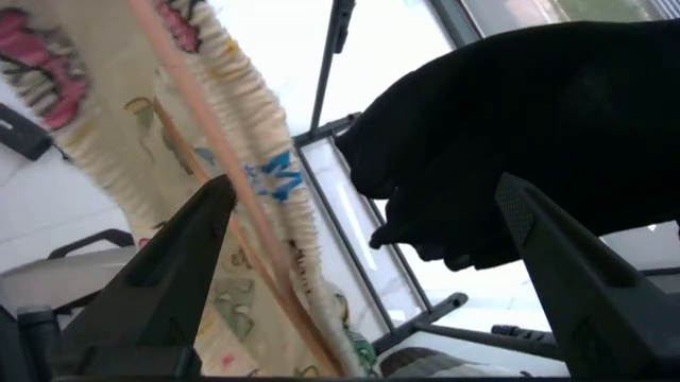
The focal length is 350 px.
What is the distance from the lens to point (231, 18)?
1.31 meters

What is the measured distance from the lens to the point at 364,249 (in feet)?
3.77

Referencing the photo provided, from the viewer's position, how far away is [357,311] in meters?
1.09

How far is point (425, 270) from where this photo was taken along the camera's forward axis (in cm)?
117.0
